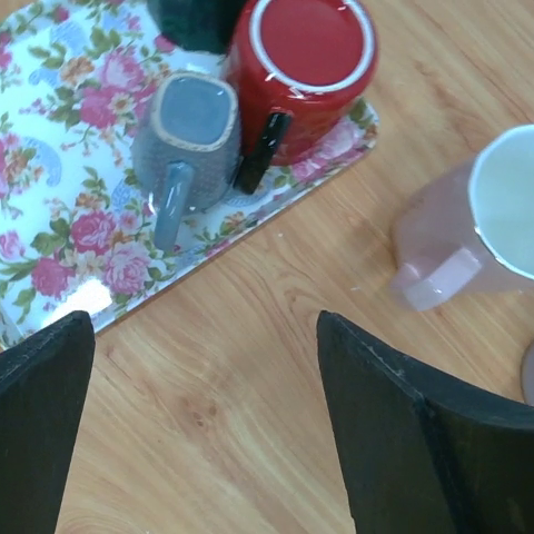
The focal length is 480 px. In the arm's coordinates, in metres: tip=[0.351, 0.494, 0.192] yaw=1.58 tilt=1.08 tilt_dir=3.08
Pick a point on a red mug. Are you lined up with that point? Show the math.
Red mug: pixel (302, 50)
Going straight down, the gripper lands at: (170, 341)
Offset right in the picture ≈ 0.067 m
Offset up in the picture ≈ 0.153 m
Picture right, in the arm's axes = (cos(yaw), sin(yaw)) = (cos(1.58), sin(1.58)) = (-0.009, 1.000)
Picture up, in the arm's axes = (-sin(yaw), cos(yaw)) = (-1.000, -0.009)
Move = offset right × picture right + offset up × picture up = 0.067 × (-0.009, 1.000) + 0.153 × (-1.000, -0.009) = (-0.154, 0.066) m
Goal = tip + move = (0.351, 0.494) + (-0.154, 0.066) = (0.197, 0.560) m
Length of the move = √((-0.154)² + 0.066²) = 0.168 m
Lined up (within 0.02 m)? 0.168 ≥ 0.02, so no
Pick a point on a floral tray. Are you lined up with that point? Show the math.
Floral tray: pixel (1, 122)
Going straight down, the gripper lands at: (170, 341)
Offset right in the picture ≈ -0.117 m
Offset up in the picture ≈ 0.146 m
Picture right, in the arm's axes = (cos(yaw), sin(yaw)) = (cos(1.58), sin(1.58)) = (-0.009, 1.000)
Picture up, in the arm's axes = (-sin(yaw), cos(yaw)) = (-1.000, -0.009)
Move = offset right × picture right + offset up × picture up = -0.117 × (-0.009, 1.000) + 0.146 × (-1.000, -0.009) = (-0.145, -0.118) m
Goal = tip + move = (0.351, 0.494) + (-0.145, -0.118) = (0.206, 0.376) m
Length of the move = √((-0.145)² + (-0.118)²) = 0.187 m
Lined up (within 0.02 m)? 0.187 ≥ 0.02, so no
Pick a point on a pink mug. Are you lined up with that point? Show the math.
Pink mug: pixel (515, 225)
Going straight down, the gripper lands at: (170, 341)
Offset right in the picture ≈ 0.201 m
Offset up in the picture ≈ 0.064 m
Picture right, in the arm's axes = (cos(yaw), sin(yaw)) = (cos(1.58), sin(1.58)) = (-0.009, 1.000)
Picture up, in the arm's axes = (-sin(yaw), cos(yaw)) = (-1.000, -0.009)
Move = offset right × picture right + offset up × picture up = 0.201 × (-0.009, 1.000) + 0.064 × (-1.000, -0.009) = (-0.066, 0.200) m
Goal = tip + move = (0.351, 0.494) + (-0.066, 0.200) = (0.285, 0.694) m
Length of the move = √((-0.066)² + 0.200²) = 0.211 m
Lined up (within 0.02 m)? 0.211 ≥ 0.02, so no
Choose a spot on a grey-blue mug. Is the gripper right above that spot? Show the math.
Grey-blue mug: pixel (184, 150)
Going straight down, the gripper lands at: (170, 341)
Offset right in the picture ≈ 0.003 m
Offset up in the picture ≈ 0.092 m
Picture right, in the arm's axes = (cos(yaw), sin(yaw)) = (cos(1.58), sin(1.58)) = (-0.009, 1.000)
Picture up, in the arm's axes = (-sin(yaw), cos(yaw)) = (-1.000, -0.009)
Move = offset right × picture right + offset up × picture up = 0.003 × (-0.009, 1.000) + 0.092 × (-1.000, -0.009) = (-0.092, 0.002) m
Goal = tip + move = (0.351, 0.494) + (-0.092, 0.002) = (0.259, 0.496) m
Length of the move = √((-0.092)² + 0.002²) = 0.092 m
Lined up (within 0.02 m)? 0.092 ≥ 0.02, so no
